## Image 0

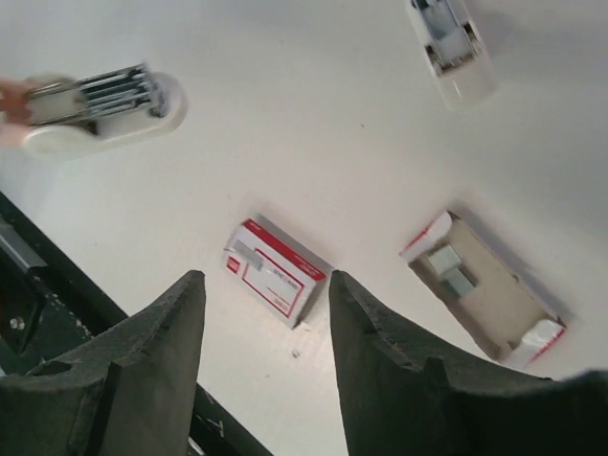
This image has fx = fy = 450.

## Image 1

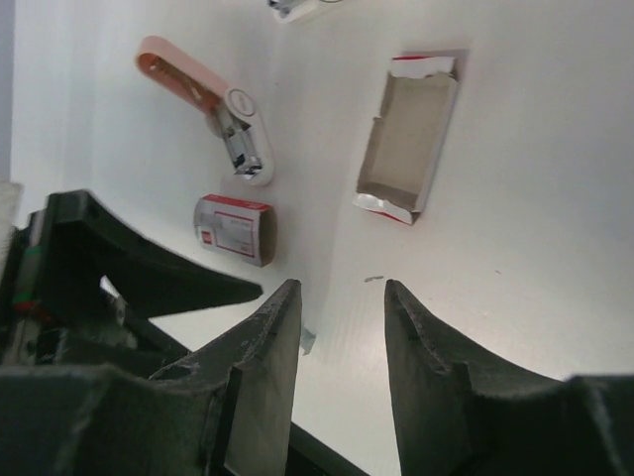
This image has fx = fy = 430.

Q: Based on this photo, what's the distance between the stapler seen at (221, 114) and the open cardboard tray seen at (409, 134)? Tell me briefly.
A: 0.134 meters or so.
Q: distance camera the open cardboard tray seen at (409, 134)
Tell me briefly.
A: Roughly 0.218 meters.
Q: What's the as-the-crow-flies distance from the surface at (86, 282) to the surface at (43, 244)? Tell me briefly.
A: I'd say 0.030 meters.
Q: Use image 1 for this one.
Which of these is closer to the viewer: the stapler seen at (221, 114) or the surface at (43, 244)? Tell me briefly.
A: The surface at (43, 244), I think.
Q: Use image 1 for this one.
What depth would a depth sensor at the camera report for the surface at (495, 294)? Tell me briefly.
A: 0.194 meters or so.
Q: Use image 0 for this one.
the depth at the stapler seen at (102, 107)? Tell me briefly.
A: 0.172 meters.
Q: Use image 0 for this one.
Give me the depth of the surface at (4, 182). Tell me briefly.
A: Estimated at 0.462 meters.
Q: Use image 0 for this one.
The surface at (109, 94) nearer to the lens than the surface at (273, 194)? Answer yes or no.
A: Yes.
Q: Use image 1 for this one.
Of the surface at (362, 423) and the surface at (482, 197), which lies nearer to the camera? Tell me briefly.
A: It looks like the surface at (482, 197) is nearer.
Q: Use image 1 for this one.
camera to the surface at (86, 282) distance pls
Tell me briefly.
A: Its depth is about 0.214 meters.
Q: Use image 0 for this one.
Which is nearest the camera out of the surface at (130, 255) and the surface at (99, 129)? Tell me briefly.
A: That's the surface at (99, 129).
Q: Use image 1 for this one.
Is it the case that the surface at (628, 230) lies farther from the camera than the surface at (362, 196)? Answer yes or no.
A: No.
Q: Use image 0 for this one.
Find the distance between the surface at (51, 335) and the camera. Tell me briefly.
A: Approximately 0.410 meters.
